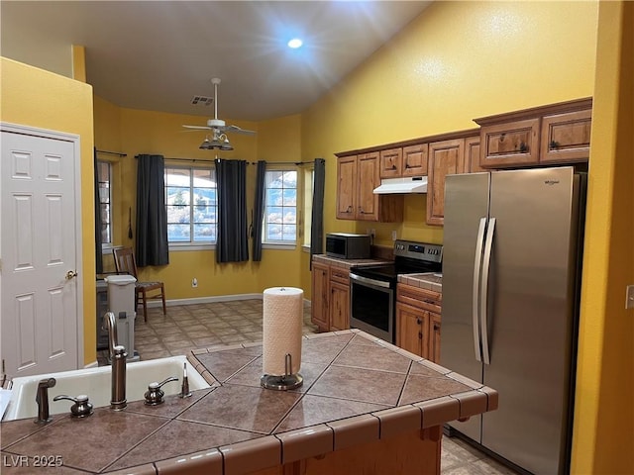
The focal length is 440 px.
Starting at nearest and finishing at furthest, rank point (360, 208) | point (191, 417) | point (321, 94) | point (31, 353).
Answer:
1. point (191, 417)
2. point (31, 353)
3. point (360, 208)
4. point (321, 94)

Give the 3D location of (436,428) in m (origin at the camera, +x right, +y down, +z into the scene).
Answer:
(0.40, 0.65, 1.49)

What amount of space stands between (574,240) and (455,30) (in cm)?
258

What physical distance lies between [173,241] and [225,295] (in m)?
1.21

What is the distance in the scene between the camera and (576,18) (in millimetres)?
3018

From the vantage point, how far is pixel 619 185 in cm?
209

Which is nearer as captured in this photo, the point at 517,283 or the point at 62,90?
the point at 517,283

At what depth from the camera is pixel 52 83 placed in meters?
3.52

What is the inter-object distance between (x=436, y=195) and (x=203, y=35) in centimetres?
275

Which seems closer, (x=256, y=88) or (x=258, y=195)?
(x=256, y=88)

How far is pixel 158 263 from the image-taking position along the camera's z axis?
648cm

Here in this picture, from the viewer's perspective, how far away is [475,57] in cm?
383

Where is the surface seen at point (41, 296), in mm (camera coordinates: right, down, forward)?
(-2238, 478, 3562)

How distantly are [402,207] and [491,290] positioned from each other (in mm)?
2256

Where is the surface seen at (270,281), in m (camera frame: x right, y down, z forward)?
(-0.77, 0.74, 7.33)

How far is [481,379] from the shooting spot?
2768 mm

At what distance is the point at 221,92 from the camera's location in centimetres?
592

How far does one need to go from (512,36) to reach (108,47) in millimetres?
3759

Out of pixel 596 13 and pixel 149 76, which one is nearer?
pixel 596 13

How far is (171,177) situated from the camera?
6.80m

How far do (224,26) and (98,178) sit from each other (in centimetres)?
292

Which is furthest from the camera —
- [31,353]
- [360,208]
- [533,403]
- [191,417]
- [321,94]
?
[321,94]

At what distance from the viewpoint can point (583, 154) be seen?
8.31ft
